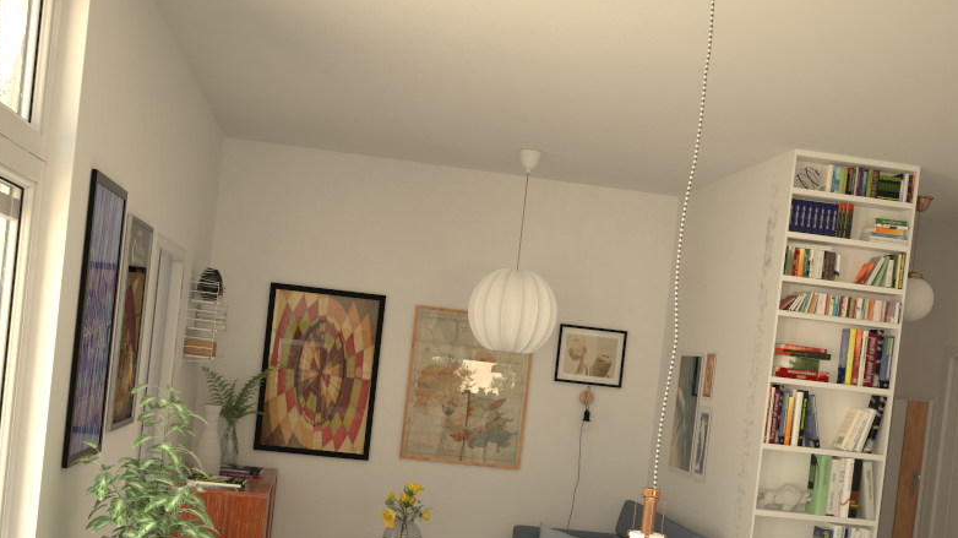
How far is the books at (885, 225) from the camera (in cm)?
591.3
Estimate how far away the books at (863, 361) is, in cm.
594.5
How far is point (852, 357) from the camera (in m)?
5.926
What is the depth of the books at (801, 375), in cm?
589.5
